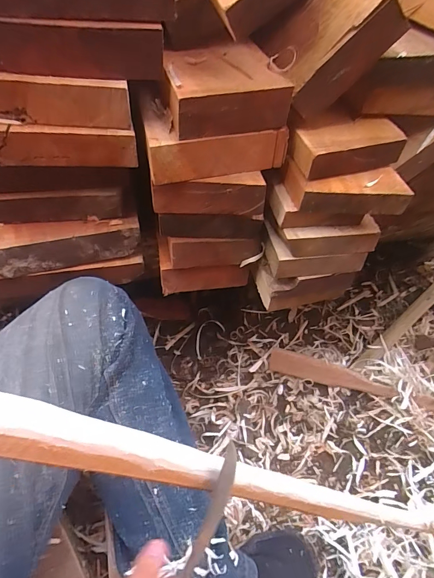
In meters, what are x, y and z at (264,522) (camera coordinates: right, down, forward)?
(0.073, 0.360, 0.561)

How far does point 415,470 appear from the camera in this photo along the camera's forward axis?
0.62 meters

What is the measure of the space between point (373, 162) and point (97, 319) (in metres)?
0.36

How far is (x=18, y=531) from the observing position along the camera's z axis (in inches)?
13.50

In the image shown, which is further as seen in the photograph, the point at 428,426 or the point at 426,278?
the point at 426,278

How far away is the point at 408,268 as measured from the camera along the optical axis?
33.53 inches

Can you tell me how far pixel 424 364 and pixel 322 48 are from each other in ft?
2.04

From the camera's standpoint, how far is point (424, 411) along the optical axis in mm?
673

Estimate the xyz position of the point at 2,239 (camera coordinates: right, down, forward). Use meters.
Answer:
(-0.255, -0.059, 0.433)

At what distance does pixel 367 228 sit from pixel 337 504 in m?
0.30

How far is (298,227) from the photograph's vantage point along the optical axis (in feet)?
1.44

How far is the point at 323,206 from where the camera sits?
1.331 feet

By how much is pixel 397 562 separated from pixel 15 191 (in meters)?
0.73

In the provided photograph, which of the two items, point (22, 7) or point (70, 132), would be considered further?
point (70, 132)

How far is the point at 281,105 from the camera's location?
0.37 meters

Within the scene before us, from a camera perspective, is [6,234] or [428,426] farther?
[428,426]

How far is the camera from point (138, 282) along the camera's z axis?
0.72 metres

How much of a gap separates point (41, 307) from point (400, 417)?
24.92 inches

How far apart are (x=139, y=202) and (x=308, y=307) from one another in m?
0.42

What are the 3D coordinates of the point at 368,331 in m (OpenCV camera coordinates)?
(0.320, 0.091, 0.770)

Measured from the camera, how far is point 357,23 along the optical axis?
34.9cm

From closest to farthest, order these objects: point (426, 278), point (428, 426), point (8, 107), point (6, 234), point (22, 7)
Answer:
point (22, 7)
point (8, 107)
point (6, 234)
point (428, 426)
point (426, 278)

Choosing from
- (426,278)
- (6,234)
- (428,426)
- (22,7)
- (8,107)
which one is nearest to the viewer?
(22,7)
